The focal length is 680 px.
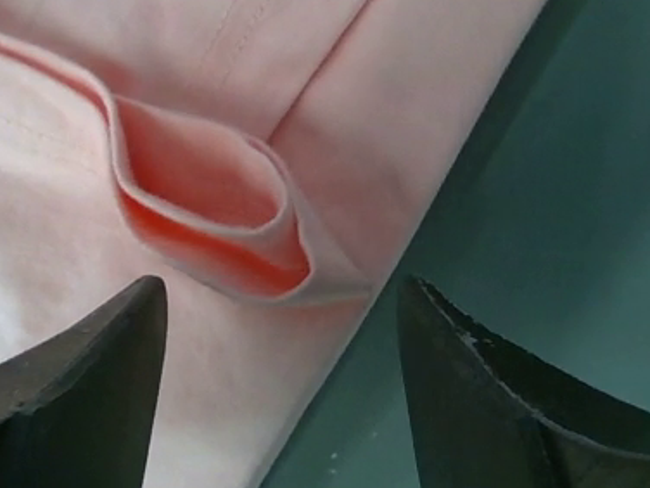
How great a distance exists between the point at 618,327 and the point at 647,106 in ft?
0.168

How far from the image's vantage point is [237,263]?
5.88 inches

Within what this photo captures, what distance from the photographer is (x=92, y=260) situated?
6.83 inches

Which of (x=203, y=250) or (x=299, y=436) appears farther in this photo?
(x=299, y=436)

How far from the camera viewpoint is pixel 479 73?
143 mm

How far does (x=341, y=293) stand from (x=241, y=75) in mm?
55

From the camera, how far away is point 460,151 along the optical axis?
15.6 centimetres

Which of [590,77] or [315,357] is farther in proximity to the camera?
[315,357]

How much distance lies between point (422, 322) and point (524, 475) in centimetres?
5.4

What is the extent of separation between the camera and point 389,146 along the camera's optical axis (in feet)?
0.503

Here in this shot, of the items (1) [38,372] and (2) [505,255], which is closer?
(1) [38,372]

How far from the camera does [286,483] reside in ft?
0.673

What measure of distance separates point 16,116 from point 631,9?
142mm

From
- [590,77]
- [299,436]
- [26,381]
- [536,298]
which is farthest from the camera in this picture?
[299,436]

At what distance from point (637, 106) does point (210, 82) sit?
0.094m

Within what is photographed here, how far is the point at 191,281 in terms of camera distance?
0.550 ft

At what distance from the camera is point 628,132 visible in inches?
5.67

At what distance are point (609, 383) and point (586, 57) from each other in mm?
76

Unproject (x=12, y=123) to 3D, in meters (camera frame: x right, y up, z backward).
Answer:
(-0.078, 0.030, -0.164)

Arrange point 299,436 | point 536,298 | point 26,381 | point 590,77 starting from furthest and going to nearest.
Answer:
point 299,436 → point 536,298 → point 590,77 → point 26,381

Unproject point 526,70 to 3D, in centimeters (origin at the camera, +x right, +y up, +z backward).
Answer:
(4.3, 3.8, -14.6)

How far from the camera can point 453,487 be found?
10.6 cm

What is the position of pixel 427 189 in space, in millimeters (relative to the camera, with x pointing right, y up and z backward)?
(23, 13, -155)
